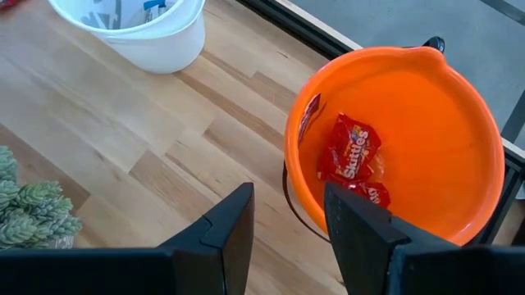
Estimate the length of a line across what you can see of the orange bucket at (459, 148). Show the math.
Physical size ≈ 17.0 cm
Edges: (285, 131), (503, 151)
Size in the image = √((503 − 285)² + (151 − 131)²) = 219 px
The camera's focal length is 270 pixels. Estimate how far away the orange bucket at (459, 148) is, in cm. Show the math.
Distance = focal length × physical size ÷ size in the image = 270 × 17.0 ÷ 219 = 21.0 cm
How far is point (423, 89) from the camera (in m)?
0.23
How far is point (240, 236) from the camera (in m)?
0.07
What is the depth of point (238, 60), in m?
0.36
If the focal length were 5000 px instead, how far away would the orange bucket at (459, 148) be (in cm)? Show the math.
Distance = focal length × physical size ÷ size in the image = 5000 × 17.0 ÷ 219 = 388.1 cm
